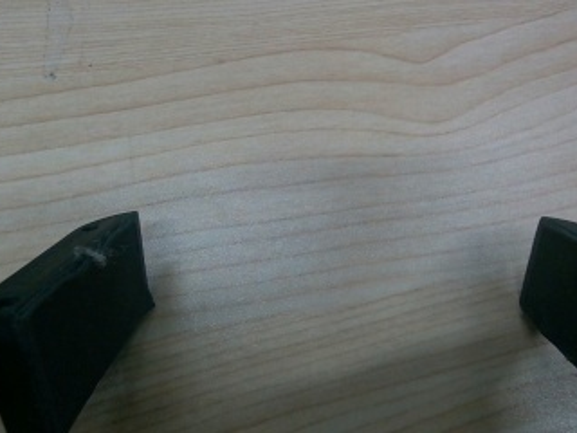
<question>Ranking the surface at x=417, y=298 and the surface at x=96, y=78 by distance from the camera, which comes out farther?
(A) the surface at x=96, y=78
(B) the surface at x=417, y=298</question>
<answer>A</answer>
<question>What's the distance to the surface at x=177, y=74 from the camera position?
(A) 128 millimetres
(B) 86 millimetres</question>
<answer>A</answer>
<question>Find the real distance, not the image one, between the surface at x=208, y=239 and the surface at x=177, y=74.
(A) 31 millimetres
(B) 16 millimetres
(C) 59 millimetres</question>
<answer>C</answer>
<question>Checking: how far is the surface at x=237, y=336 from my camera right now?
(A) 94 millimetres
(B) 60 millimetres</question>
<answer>A</answer>
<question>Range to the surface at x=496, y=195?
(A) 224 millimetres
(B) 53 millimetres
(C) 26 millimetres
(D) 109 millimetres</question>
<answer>D</answer>
